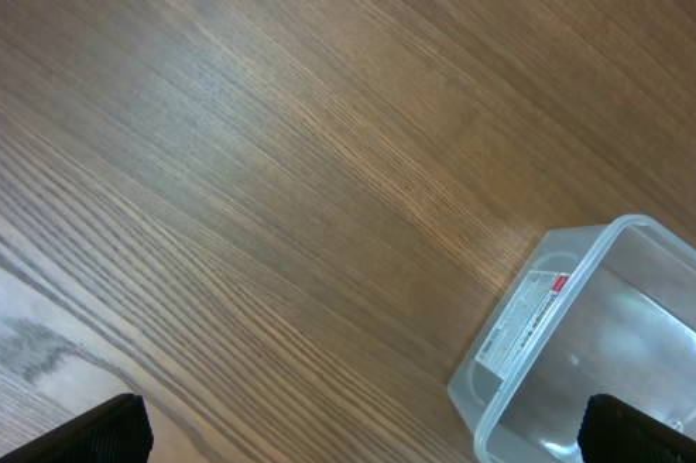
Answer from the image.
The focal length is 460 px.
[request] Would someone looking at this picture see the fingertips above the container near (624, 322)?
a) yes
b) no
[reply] b
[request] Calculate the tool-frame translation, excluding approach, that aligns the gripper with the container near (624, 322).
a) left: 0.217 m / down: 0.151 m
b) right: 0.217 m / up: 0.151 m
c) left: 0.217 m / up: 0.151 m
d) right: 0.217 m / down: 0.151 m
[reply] d
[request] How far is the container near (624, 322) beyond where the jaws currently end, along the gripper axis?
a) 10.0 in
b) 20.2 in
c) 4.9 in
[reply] a
